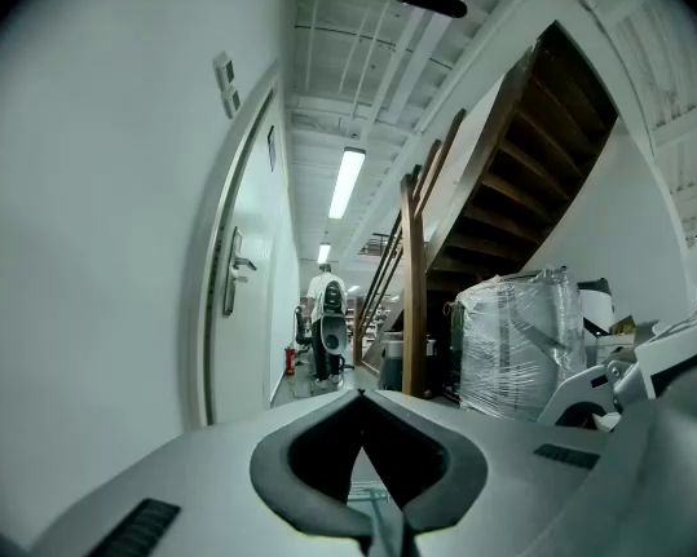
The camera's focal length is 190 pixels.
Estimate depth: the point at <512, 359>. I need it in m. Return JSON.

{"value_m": 0.97}

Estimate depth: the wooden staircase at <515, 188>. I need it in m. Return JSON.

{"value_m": 1.61}

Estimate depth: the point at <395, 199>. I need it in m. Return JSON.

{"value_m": 3.11}

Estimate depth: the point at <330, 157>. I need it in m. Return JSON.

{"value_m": 2.61}

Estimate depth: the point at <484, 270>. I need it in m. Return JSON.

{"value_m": 2.34}

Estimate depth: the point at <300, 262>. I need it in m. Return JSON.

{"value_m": 4.28}

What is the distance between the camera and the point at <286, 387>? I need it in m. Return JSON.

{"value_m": 2.54}

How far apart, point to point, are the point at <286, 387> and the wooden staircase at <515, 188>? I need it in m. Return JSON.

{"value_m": 3.85}

